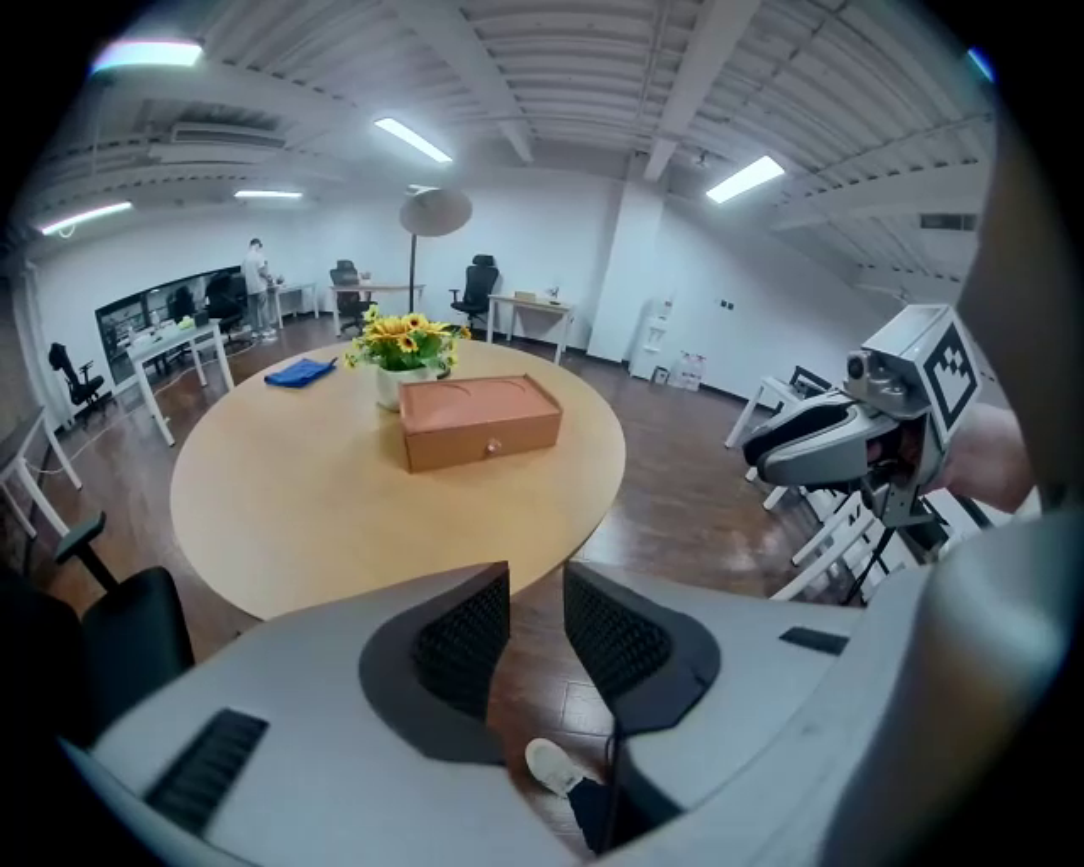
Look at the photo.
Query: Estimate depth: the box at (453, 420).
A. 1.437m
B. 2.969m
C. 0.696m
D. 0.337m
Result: D
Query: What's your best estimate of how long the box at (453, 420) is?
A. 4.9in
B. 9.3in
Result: B
